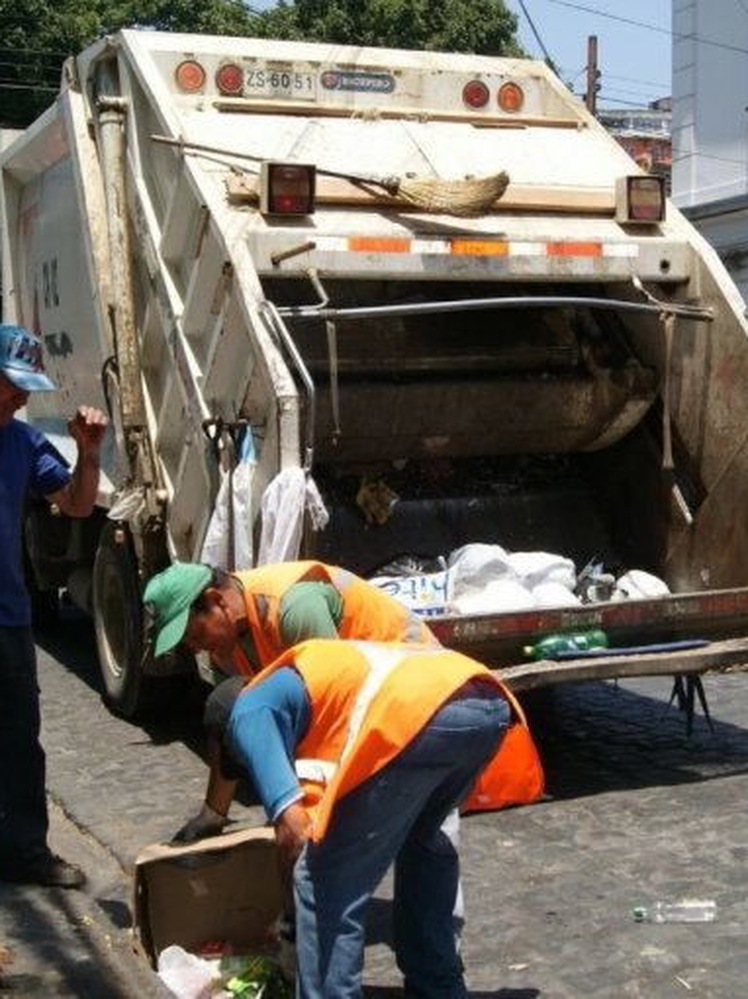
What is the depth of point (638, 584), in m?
6.65
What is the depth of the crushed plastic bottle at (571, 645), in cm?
589.8
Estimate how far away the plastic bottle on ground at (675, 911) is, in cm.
461.3
